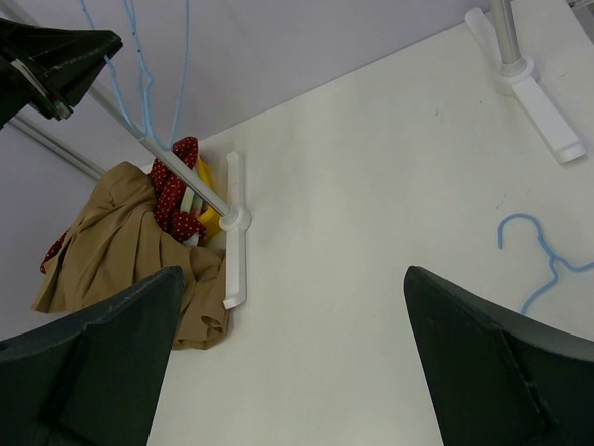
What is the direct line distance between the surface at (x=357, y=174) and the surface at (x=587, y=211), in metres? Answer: They're about 0.33 metres apart.
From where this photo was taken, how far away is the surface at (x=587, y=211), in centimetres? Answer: Its depth is about 46 centimetres.
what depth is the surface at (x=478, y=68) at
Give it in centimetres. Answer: Depth: 65 centimetres.
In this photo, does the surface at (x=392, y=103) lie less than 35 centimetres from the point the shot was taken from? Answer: no
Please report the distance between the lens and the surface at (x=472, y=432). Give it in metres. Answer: Depth: 0.09 metres.
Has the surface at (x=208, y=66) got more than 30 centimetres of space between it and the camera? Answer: yes
